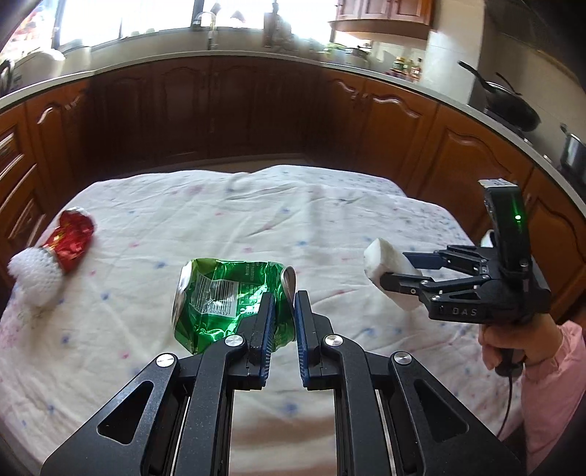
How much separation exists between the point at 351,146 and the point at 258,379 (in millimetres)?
1287

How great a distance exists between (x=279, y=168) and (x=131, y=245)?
415 mm

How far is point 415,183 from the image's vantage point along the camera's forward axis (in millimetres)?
845

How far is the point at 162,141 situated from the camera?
1.119 metres

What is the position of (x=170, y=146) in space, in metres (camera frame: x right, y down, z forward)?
(-0.677, -0.568, 1.165)

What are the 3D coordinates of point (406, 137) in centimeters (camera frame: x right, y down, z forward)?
(55.0, -45.5, 81.4)

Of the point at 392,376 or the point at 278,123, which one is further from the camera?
the point at 278,123

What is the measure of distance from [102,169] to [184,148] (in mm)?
557

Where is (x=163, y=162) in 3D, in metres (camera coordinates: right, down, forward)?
(-0.738, -0.485, 1.207)

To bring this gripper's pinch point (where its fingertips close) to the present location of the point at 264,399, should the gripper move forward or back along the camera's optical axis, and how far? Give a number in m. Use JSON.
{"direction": "forward", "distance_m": 0.024}

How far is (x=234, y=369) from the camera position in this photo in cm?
6.8

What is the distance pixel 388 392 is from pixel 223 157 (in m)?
1.513

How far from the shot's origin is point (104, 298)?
7.48 inches

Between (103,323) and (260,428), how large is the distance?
0.608 ft

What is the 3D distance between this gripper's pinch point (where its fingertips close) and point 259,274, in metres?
0.020

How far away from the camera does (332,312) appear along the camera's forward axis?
0.227m

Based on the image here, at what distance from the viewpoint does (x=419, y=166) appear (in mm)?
801

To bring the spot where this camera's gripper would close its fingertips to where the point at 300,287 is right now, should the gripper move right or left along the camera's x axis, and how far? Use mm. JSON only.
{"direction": "right", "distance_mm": 21}

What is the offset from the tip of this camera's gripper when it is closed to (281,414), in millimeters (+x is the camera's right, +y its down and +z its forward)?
(0, 108, 15)

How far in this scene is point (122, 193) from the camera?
12.89 inches

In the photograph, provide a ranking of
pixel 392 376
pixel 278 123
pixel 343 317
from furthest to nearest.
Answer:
pixel 278 123 → pixel 343 317 → pixel 392 376

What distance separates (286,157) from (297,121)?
286 mm

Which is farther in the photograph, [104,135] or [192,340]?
[104,135]

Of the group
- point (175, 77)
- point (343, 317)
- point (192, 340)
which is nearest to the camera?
point (192, 340)

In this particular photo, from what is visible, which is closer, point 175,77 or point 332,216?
point 332,216

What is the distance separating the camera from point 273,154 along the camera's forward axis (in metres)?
1.527

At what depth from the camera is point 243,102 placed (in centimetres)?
117.5
